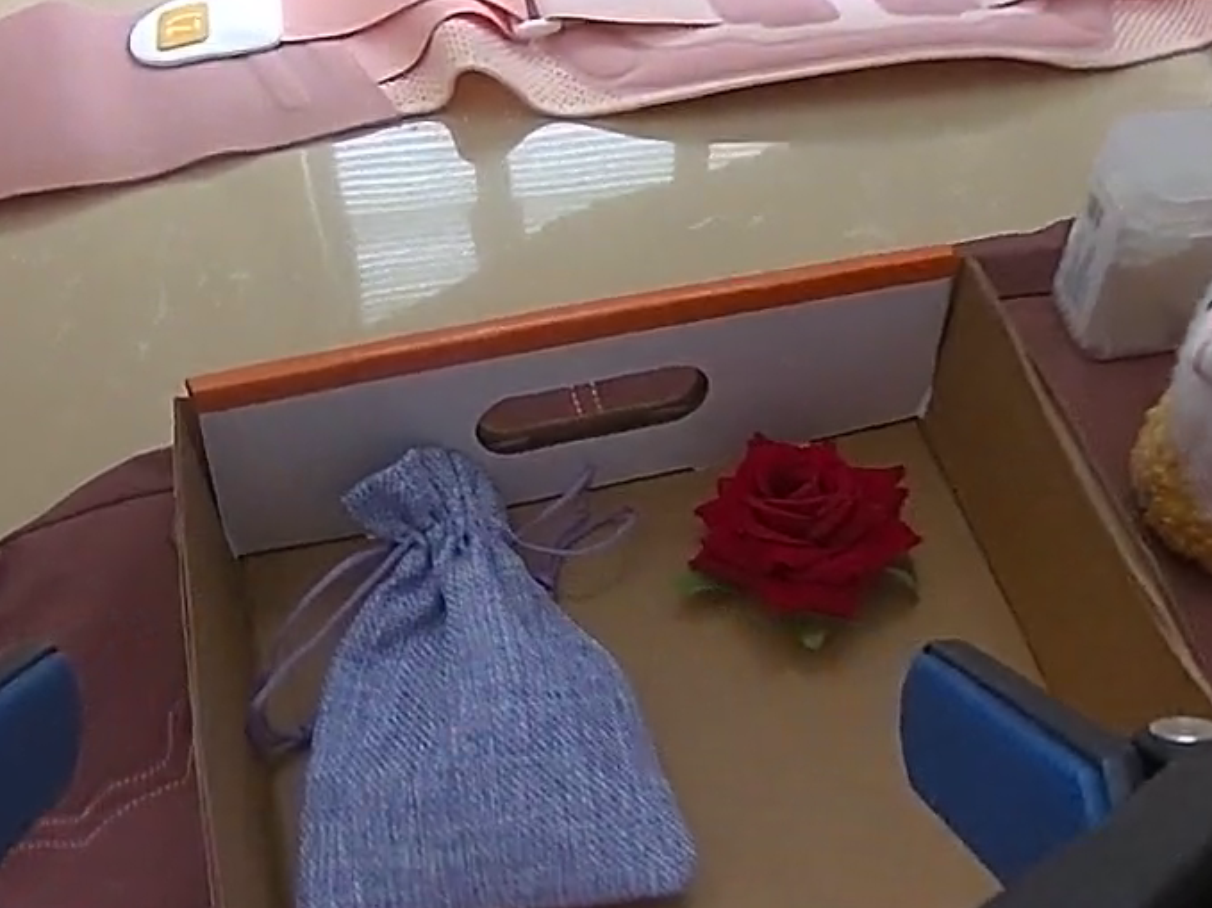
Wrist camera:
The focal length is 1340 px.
### Viewed from the camera, which direction does the lavender drawstring pouch at (479, 766) move if it trades places with the red rose at (805, 525): left or right?
Right

### If the picture were mirrored top-to-bottom, would the lavender drawstring pouch at (479, 766) then sit nearer the top edge than the red rose at (805, 525)?
Yes

### Trimming one side off the image so that the part of the cardboard box at (895, 355) is cut out, which side goes, the left or right?
Right

### If I poke the left side of the red rose at (805, 525), as seen in the image, does it move closer to the lavender drawstring pouch at (479, 766)?
No

